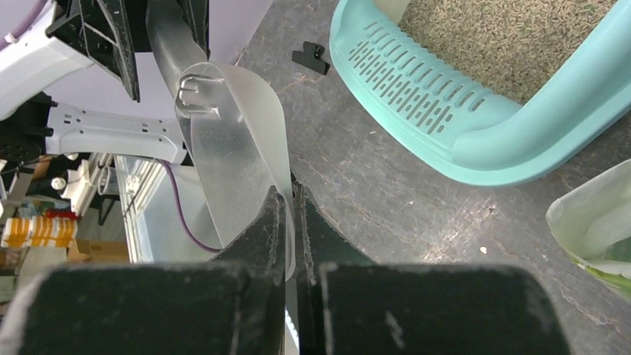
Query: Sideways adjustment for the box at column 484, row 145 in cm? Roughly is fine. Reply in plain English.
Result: 15 cm to the right.
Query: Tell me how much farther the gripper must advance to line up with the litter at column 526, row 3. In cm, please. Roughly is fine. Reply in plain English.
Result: That'd be 30 cm.
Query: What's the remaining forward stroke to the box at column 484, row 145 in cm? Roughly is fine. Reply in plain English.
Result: Approx. 11 cm.
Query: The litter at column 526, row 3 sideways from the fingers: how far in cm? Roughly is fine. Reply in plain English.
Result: Just about 26 cm to the right.
